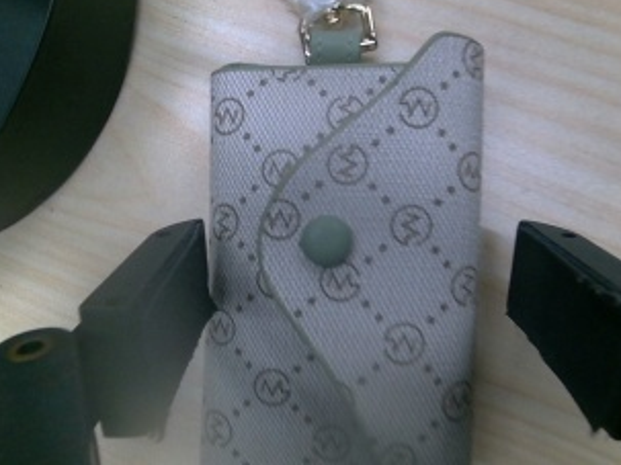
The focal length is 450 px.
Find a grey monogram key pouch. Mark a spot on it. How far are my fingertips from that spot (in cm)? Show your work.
Where the fingertips would meet: pixel (354, 244), depth ≈ 11.2 cm
Grey monogram key pouch: pixel (345, 226), depth ≈ 9.1 cm
Ahead = object depth - fingertip depth = 9.1 - 11.2 = -2.1 cm
Right of the fingertips ≈ -0.3 cm
Down from the fingertips ≈ -0.5 cm
Distance = √(ahead² + right² + down²) = √((-2.1)² + (-0.3)² + (-0.5)²) = 2.2 cm
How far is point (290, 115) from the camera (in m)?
0.10
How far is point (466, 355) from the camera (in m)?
0.10
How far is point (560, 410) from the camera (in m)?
0.11
